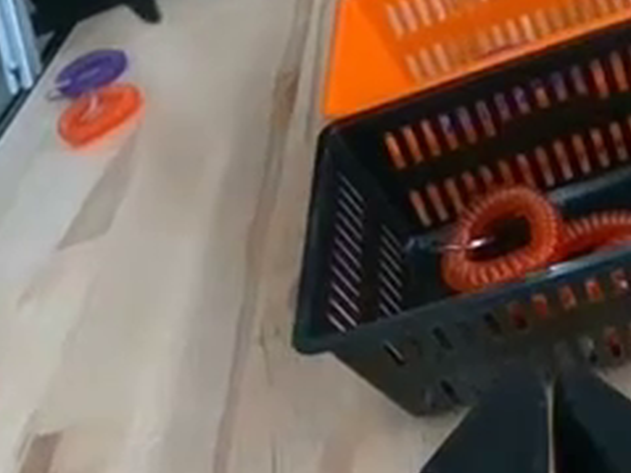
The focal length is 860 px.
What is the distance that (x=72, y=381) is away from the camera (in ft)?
1.163

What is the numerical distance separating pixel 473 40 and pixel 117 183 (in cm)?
20.6

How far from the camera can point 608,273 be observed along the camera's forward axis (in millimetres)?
202

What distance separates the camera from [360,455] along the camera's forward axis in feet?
0.838

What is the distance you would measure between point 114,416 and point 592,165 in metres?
0.194

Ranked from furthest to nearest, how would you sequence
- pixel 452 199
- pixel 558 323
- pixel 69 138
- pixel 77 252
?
pixel 69 138 > pixel 77 252 > pixel 452 199 > pixel 558 323

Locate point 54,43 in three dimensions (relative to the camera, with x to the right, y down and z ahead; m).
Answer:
(-0.196, -0.148, 0.711)

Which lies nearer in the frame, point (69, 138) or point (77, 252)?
point (77, 252)

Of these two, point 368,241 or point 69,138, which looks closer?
point 368,241

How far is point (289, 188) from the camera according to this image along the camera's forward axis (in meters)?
0.396

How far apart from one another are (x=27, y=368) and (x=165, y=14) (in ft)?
1.228

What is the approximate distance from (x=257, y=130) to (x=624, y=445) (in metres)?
0.392

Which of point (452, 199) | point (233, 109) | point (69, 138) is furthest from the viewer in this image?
point (69, 138)

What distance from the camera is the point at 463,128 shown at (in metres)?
0.294

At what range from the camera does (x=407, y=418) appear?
258mm

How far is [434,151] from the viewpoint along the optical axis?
0.300 meters

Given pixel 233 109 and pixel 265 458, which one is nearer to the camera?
pixel 265 458

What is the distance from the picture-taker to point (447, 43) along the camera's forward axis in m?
0.392

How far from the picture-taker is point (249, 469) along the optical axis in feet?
0.893

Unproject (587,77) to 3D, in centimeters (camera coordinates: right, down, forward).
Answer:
(9.1, -5.3, 27.9)

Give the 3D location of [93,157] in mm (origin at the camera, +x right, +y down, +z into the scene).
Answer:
(-122, -45, 520)

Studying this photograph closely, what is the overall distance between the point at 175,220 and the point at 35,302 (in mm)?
72
